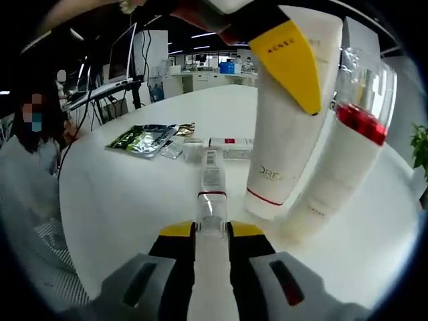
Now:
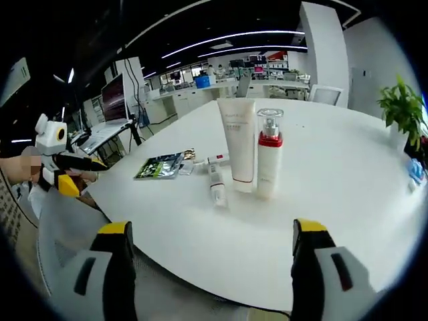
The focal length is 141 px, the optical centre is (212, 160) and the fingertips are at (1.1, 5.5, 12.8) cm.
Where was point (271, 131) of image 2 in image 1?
[369, 99]
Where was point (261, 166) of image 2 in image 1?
[324, 181]
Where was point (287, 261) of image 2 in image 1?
out of view
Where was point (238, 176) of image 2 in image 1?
[259, 188]
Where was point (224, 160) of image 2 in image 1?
[237, 149]
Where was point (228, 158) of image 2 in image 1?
[250, 146]
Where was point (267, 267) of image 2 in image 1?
out of view
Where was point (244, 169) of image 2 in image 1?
[278, 177]
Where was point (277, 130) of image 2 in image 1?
[380, 104]
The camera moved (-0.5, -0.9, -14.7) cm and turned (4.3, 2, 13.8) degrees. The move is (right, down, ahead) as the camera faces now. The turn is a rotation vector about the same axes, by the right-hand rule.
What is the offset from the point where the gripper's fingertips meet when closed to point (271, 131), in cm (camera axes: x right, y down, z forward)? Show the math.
Match in image 1: (369, 99)
Lens distortion: too large to triangulate
Estimated depth ≈ 18.6 cm
Right of the camera ≈ 8.4 cm
Down from the camera ≈ -4.1 cm
From the fingertips = (right, down, depth) - fingertips = (8.4, -4.1, 18.6) - (1.1, 5.5, 12.8) = (7.3, -9.6, 5.8) cm
Between the fingers? no
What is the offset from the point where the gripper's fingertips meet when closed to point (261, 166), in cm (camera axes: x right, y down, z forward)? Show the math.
Match in image 1: (324, 181)
Lens distortion: too large to triangulate
Estimated depth ≈ 22.0 cm
Right of the camera ≈ 8.1 cm
Down from the camera ≈ 1.1 cm
From the fingertips = (right, down, depth) - fingertips = (8.1, 1.1, 22.0) - (1.1, 5.5, 12.8) = (7.0, -4.4, 9.2) cm
Between the fingers? no
